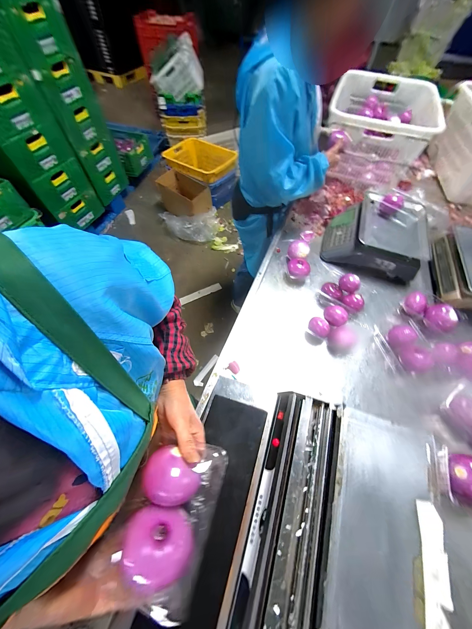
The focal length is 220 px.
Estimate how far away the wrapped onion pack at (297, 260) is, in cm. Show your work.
Edges: (298, 239), (298, 281)
Real size ~ 15.2 cm
Size in pixels = 281 - 239 = 42 px
Distance = focal length * real size / size in pixels = 220 * 15.2 / 42 = 79.6 cm
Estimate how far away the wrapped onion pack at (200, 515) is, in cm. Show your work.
Edges: (224, 449), (159, 624)
Real size ~ 25.9 cm
Size in pixels = sqrt((224 - 159)**2 + (624 - 449)**2) = 187 px
Distance = focal length * real size / size in pixels = 220 * 25.9 / 187 = 30.5 cm
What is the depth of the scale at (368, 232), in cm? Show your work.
Edges: (320, 246), (429, 245)
Real size ~ 42.4 cm
Size in pixels = sqrt((429 - 320)**2 + (246 - 245)**2) = 109 px
Distance = focal length * real size / size in pixels = 220 * 42.4 / 109 = 85.6 cm
